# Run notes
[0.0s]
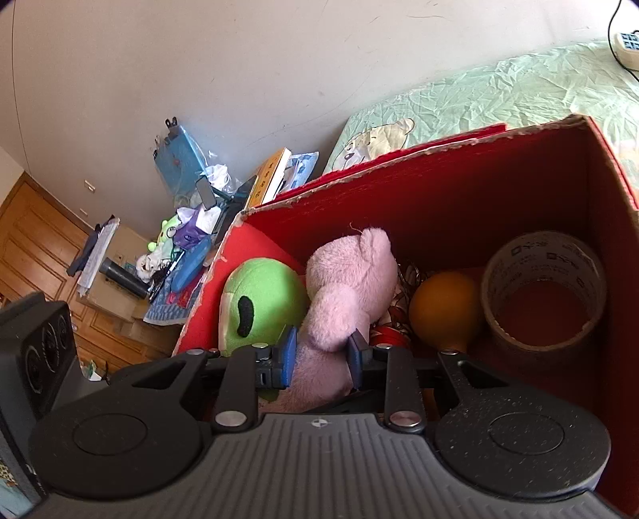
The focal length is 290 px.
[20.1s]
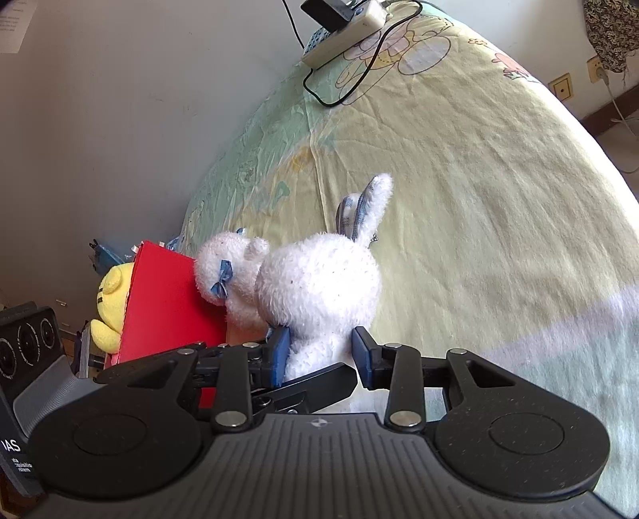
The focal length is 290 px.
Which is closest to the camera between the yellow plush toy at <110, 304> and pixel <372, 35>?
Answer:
yellow plush toy at <110, 304>
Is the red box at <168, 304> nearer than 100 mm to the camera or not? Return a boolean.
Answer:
False
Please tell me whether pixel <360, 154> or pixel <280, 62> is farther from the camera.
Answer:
pixel <280, 62>
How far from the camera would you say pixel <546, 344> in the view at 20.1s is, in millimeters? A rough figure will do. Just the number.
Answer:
104
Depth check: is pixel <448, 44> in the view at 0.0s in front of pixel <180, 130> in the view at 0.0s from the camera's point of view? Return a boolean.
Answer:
True
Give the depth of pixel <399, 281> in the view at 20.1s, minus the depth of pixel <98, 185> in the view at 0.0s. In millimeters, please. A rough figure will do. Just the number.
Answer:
-1046
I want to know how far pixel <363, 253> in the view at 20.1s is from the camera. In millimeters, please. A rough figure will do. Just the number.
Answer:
146
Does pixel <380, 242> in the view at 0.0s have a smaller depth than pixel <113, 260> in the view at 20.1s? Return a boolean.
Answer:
True
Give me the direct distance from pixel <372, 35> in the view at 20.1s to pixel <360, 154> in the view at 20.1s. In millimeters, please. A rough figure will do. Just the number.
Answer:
233
